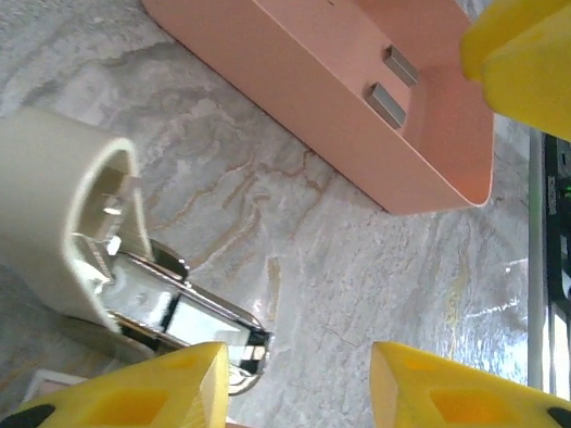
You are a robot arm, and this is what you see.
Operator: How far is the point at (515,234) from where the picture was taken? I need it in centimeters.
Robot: about 30.9 centimeters
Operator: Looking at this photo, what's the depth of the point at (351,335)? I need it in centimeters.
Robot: about 18.2 centimeters
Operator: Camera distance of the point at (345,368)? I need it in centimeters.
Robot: about 17.6 centimeters
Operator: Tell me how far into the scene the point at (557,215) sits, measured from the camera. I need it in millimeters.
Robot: about 351 millimeters
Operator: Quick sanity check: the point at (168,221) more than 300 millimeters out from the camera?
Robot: no
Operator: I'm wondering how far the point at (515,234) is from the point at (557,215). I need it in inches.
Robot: about 2.9 inches
